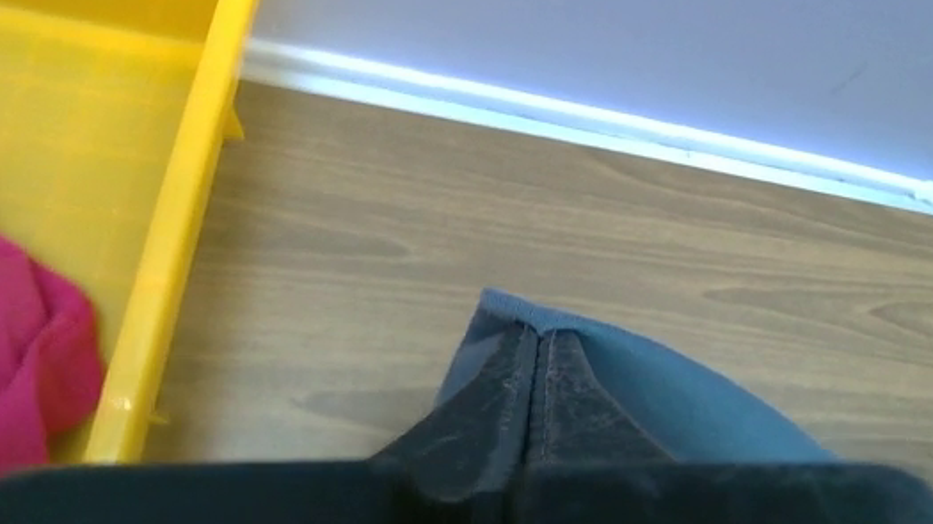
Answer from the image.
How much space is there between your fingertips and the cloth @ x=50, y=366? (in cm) 21
